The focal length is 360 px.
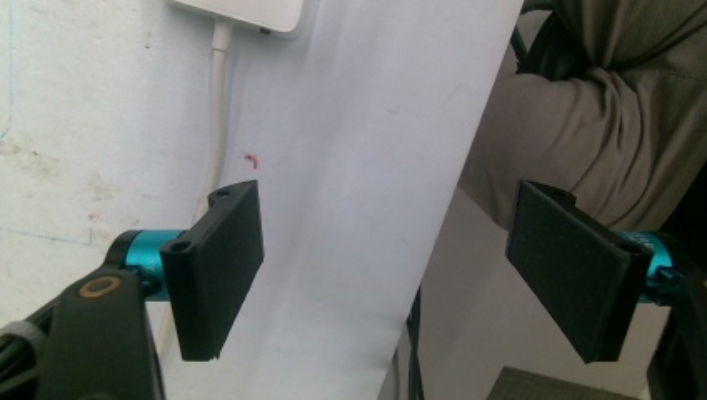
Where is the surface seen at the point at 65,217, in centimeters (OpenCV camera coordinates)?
(-20.1, 1.2, 25.1)

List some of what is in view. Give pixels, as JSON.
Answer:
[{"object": "power strip", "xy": [250, 14]}]

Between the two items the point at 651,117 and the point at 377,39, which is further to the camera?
the point at 651,117

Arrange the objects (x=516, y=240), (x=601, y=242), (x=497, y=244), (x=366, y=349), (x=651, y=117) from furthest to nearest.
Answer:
(x=497, y=244), (x=651, y=117), (x=366, y=349), (x=516, y=240), (x=601, y=242)

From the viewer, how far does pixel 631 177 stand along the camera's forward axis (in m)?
0.380

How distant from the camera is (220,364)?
0.297 meters

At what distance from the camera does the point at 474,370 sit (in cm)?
114.2

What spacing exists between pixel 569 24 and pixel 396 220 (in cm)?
36.4

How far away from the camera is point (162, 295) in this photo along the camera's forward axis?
0.081m

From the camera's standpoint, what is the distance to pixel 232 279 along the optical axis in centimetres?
9.0

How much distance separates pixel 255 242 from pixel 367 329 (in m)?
0.209

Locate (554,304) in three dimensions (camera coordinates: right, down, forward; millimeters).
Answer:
(51, 26, 91)

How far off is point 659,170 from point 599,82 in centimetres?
12.5

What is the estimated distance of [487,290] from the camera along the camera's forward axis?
41.13 inches

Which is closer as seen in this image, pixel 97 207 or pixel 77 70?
pixel 77 70

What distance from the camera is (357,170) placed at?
0.257m

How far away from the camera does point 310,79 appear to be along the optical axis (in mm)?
236

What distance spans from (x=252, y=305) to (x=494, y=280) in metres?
0.907
